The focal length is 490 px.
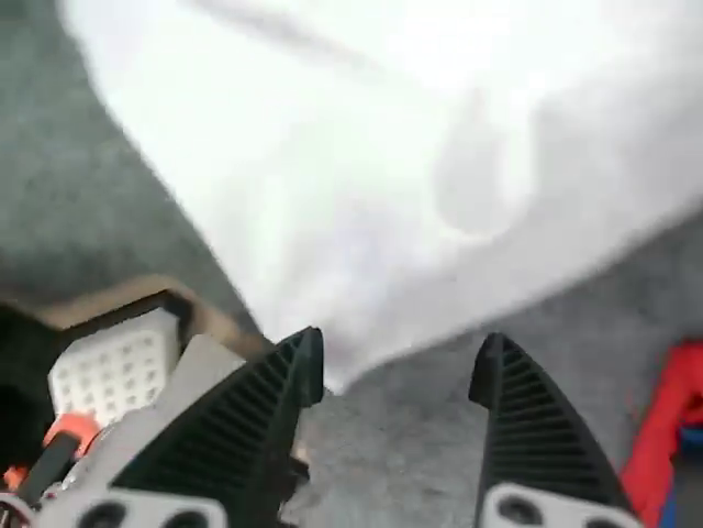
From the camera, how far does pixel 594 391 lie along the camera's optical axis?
0.762ft

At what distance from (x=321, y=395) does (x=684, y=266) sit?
0.162 metres

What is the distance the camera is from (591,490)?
80 millimetres

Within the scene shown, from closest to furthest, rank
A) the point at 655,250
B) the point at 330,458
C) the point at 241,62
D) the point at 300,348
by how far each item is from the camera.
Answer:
1. the point at 300,348
2. the point at 241,62
3. the point at 655,250
4. the point at 330,458

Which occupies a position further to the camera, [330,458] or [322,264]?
[330,458]

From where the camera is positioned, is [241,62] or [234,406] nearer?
[234,406]

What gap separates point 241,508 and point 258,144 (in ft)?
0.442

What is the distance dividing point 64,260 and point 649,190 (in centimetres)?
23.5

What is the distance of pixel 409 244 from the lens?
0.199m

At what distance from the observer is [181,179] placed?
190mm

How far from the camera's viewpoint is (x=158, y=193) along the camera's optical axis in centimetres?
19.4

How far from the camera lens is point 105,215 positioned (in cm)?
19.8

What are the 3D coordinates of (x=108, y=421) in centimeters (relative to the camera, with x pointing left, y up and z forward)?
(11.4, -7.0, 22.3)

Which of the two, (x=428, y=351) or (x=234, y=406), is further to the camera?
(x=428, y=351)

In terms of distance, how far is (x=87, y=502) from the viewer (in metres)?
0.071

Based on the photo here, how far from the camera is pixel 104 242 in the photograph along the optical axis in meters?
0.204

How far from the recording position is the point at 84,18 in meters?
0.165

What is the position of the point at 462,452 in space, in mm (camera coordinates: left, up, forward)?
(-51, -95, 252)

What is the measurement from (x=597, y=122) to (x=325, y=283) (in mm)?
119

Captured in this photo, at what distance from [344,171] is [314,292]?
55 millimetres

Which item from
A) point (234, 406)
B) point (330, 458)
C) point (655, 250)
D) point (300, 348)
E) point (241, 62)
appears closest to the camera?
point (234, 406)

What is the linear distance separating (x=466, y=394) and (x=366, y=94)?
0.143 metres

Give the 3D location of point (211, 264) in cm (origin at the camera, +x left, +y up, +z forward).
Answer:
(6.3, 0.0, 20.7)
